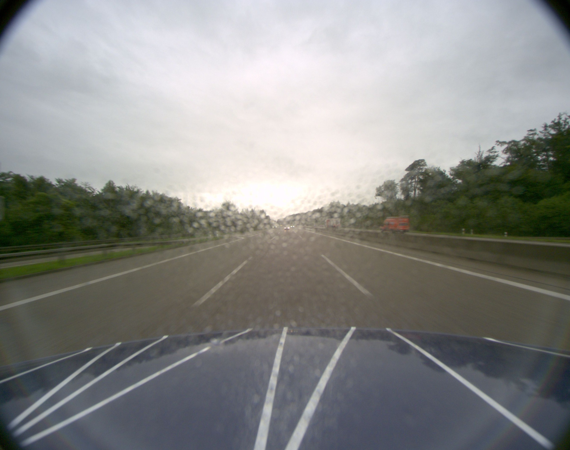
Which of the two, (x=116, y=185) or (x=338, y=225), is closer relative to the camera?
(x=116, y=185)

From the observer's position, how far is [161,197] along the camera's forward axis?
4714 centimetres

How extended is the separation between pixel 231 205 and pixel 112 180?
2748 centimetres

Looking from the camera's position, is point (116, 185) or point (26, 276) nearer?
point (26, 276)

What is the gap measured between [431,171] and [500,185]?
2858 centimetres

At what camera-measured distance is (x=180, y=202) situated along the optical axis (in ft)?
177

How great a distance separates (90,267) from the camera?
8922 mm

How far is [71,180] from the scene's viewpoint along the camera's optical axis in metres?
36.2

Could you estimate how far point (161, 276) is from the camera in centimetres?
694

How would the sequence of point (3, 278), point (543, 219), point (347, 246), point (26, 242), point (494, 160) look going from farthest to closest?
point (494, 160), point (543, 219), point (26, 242), point (347, 246), point (3, 278)

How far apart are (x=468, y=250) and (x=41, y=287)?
15154 millimetres

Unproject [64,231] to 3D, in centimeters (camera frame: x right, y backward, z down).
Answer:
(-2282, -2061, 44)

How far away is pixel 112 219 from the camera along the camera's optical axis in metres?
37.0

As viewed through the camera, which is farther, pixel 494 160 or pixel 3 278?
pixel 494 160

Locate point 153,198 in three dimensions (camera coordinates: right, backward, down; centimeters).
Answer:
(-3105, -4670, -674)

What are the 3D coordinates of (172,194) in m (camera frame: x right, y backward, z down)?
(-34.84, -61.29, -9.93)

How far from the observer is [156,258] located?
11280mm

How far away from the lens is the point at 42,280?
6.97m

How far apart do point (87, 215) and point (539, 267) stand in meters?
49.5

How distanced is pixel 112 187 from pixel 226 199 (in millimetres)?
25675

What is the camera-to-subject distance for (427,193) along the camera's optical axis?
75872mm

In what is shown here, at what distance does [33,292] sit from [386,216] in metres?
79.9

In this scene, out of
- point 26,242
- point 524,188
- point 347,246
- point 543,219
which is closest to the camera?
point 347,246
